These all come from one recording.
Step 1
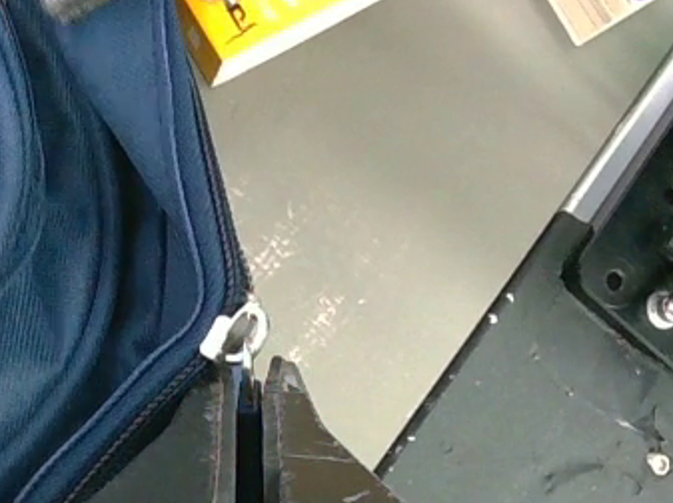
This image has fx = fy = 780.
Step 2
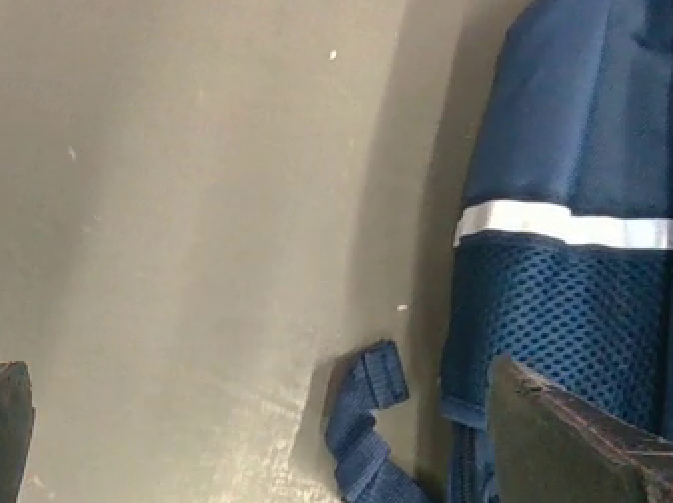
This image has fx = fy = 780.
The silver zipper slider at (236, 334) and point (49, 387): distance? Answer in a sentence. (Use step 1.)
The actual distance between the silver zipper slider at (236, 334) and point (49, 387) is close to 2.7 inches.
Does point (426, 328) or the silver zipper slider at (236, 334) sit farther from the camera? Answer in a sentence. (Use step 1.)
Out of point (426, 328) and the silver zipper slider at (236, 334), the one further from the camera is point (426, 328).
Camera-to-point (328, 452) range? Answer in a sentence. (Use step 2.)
Relative to the camera, point (328, 452) sits at a depth of 12.1 inches.
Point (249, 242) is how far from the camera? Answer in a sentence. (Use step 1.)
The distance from the camera to point (249, 242) comes out to 9.8 inches.
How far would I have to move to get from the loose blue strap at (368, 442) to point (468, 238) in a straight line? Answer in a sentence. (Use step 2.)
The straight-line distance between the loose blue strap at (368, 442) and point (468, 238) is 3.4 inches.
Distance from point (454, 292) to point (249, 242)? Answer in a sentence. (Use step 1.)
The estimated distance from point (454, 292) to point (249, 242) is 2.9 inches.
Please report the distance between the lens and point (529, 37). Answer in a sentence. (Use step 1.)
By my estimate, point (529, 37) is 11.7 inches from the camera.
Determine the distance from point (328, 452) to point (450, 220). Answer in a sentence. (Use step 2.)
A straight line from point (328, 452) to point (450, 220) would be 4.2 inches long.
